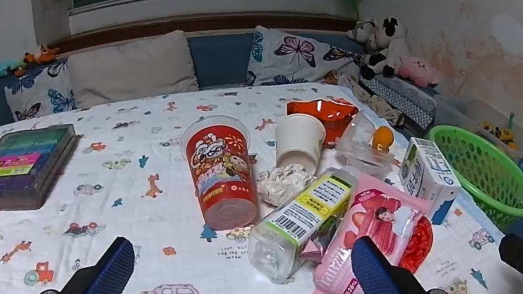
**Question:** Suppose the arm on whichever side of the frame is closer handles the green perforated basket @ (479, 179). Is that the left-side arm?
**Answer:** No

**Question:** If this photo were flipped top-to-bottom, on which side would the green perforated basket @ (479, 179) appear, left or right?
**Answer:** Right

